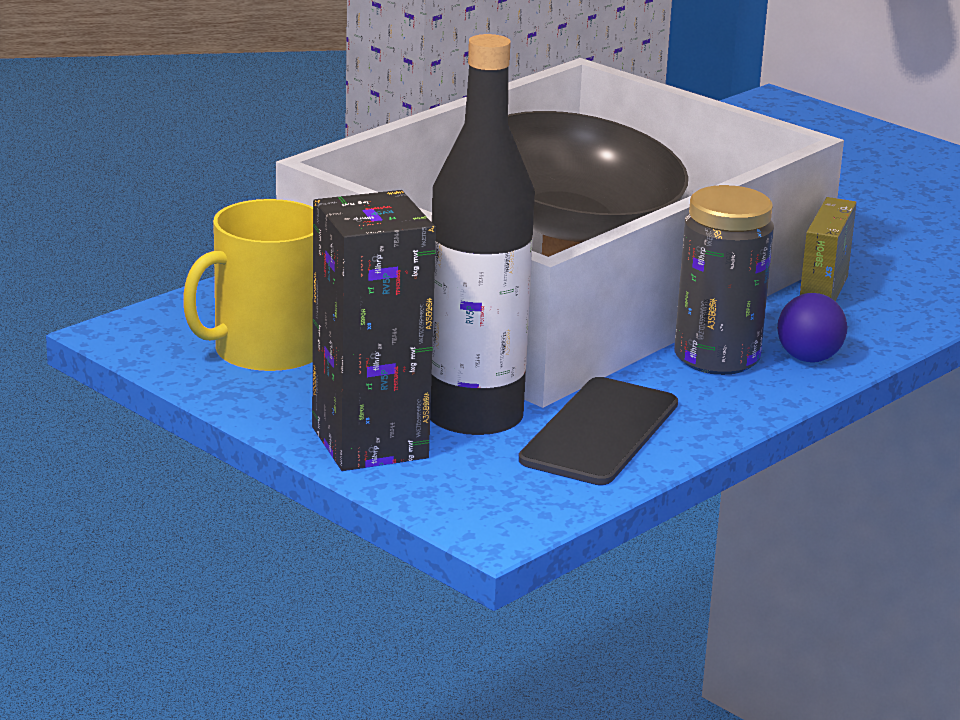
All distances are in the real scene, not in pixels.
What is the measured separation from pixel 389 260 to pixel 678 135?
56.8 centimetres

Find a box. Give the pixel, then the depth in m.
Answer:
[828, 248], 1.942 m

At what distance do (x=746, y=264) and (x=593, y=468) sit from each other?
23.3 cm

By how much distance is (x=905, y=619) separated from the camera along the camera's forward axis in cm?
259.6

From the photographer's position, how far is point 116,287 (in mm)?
3909

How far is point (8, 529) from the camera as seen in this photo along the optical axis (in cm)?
317.5

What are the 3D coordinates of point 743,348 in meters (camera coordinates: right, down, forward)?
(0.212, -0.009, 1.842)

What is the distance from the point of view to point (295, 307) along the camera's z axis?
5.949 ft

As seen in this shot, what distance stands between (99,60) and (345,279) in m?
3.474

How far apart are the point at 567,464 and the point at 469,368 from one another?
4.16 inches

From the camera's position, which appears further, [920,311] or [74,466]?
[74,466]

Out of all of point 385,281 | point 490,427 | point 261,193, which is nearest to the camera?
point 385,281

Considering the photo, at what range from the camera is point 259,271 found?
1.793m

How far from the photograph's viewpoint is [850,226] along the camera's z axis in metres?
1.998

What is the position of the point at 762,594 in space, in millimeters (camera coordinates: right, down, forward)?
(338, 281, 2743)

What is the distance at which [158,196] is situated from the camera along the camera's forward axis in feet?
14.046

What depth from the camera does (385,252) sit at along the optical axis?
1.620m

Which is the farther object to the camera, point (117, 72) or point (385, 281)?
point (117, 72)
